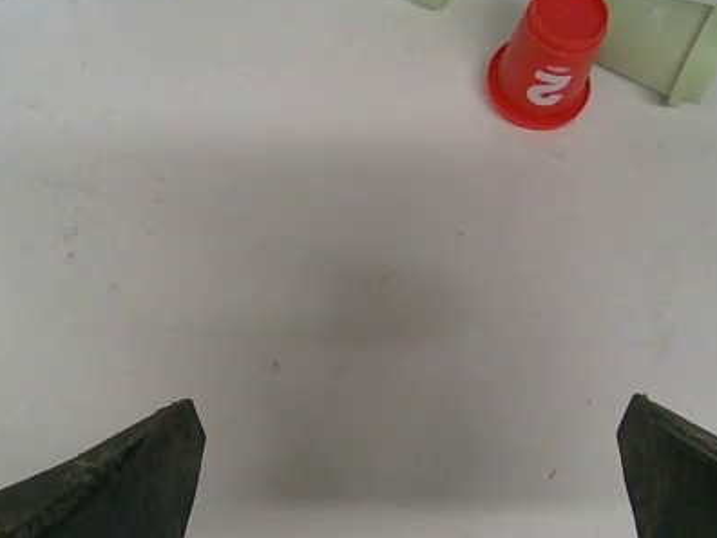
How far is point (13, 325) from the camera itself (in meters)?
0.23

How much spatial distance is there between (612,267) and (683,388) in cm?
4.5

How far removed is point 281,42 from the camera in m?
0.27

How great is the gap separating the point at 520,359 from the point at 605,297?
36 millimetres

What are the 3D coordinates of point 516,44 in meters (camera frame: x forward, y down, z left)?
(0.234, -0.072, -0.051)

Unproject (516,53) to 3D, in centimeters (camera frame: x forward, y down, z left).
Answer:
(23.5, -6.9, -5.1)

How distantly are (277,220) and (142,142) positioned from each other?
0.190 ft

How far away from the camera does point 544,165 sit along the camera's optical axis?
25.0cm

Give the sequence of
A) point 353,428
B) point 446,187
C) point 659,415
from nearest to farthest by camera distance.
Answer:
point 659,415 → point 353,428 → point 446,187

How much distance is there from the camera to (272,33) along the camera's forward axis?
270 mm

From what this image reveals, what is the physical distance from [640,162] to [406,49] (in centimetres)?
9.3

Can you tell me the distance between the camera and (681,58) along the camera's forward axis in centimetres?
23.3

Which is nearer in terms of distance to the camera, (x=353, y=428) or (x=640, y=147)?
(x=353, y=428)

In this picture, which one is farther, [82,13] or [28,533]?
[82,13]

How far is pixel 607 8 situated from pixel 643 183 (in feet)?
0.20

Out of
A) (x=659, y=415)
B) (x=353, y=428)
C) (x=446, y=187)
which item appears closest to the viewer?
(x=659, y=415)

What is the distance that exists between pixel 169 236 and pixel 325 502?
0.339 ft

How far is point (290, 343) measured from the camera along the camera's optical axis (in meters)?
0.23

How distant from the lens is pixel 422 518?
0.21 meters

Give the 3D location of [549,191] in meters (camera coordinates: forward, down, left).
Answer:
(0.246, -0.027, -0.066)

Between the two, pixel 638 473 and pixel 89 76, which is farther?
pixel 89 76

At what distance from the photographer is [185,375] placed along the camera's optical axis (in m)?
0.23

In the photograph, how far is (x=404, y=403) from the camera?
22.3 cm
